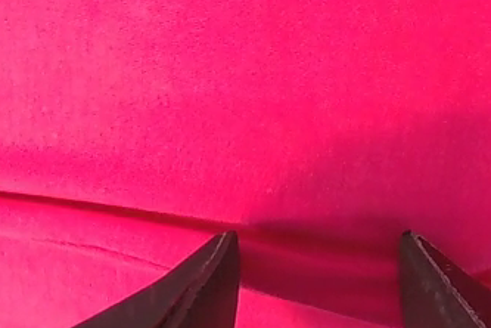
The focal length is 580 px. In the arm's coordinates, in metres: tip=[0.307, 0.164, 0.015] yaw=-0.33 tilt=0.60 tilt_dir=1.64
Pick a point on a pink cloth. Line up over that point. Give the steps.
Pink cloth: pixel (131, 37)
Going straight down, the gripper lands at: (320, 244)
Offset right in the image: about -0.047 m
Offset up in the image: about 0.051 m
Image right, in the arm's axes = (cos(yaw), sin(yaw)) = (cos(-0.33), sin(-0.33)) = (0.946, -0.324)
Image up, in the arm's axes = (-sin(yaw), cos(yaw)) = (0.324, 0.946)
Move = offset right * image right + offset up * image up = -0.047 * (0.946, -0.324) + 0.051 * (0.324, 0.946) = (-0.028, 0.063) m
Target = tip + move = (0.307, 0.164) + (-0.028, 0.063) = (0.279, 0.227) m
Length of the move = sqrt((-0.028)^2 + 0.063^2) = 0.069 m
Lined up before moving (within 0.02 m)? 0.069 >= 0.02, so no
